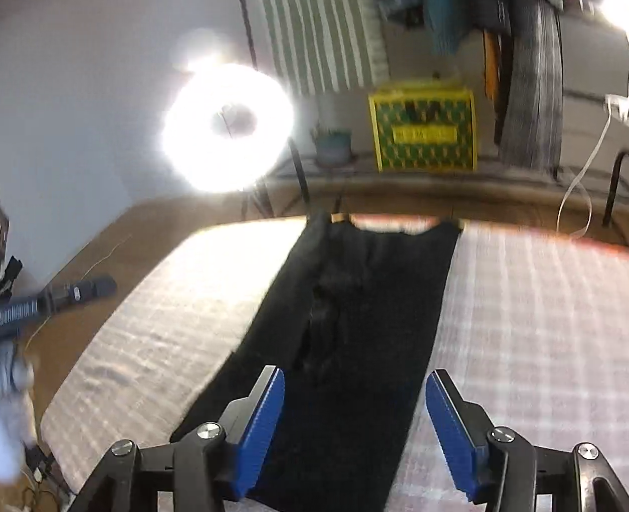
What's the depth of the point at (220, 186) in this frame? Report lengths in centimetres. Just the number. 76.3
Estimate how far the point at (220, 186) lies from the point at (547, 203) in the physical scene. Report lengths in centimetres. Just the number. 126.4
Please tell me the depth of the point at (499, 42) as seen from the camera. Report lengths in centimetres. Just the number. 59.3
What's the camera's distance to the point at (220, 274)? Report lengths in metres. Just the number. 0.562
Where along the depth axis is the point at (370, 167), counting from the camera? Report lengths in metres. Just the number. 1.097
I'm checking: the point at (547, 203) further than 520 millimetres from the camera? Yep.
